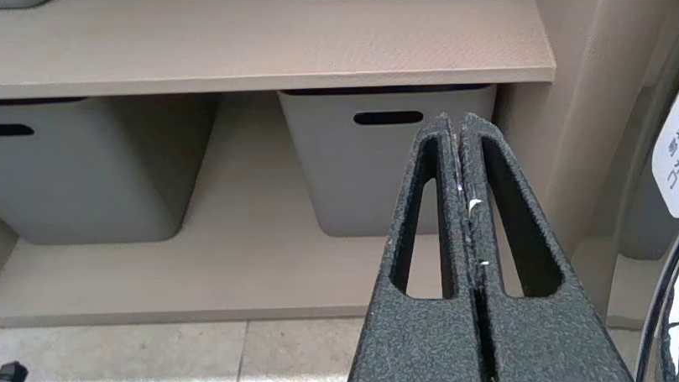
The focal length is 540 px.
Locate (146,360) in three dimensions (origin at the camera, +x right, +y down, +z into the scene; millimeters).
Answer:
(-257, 229, 802)

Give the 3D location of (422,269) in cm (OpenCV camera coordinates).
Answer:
(12.3, 11.2, 79.1)

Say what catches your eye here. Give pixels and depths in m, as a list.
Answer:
- storage tubs (384, 160): 0.681 m

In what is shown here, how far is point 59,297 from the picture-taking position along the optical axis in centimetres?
83.3

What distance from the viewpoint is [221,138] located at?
38.60 inches

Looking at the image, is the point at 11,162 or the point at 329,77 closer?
the point at 329,77

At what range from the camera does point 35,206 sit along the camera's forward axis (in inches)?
31.37

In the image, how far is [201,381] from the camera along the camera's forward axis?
2.537 feet

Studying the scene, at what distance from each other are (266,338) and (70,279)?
297 mm

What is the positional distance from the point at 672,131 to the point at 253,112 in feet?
2.774

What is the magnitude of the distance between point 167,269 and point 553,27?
2.098 ft

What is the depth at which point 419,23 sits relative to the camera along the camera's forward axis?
0.484m

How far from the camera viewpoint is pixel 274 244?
0.842m

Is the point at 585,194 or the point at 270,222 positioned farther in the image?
the point at 270,222

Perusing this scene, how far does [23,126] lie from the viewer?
0.669 metres

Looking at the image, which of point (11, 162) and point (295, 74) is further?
point (11, 162)

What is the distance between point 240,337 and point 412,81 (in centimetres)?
49.9

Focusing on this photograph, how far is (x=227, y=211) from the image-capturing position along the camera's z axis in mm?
889
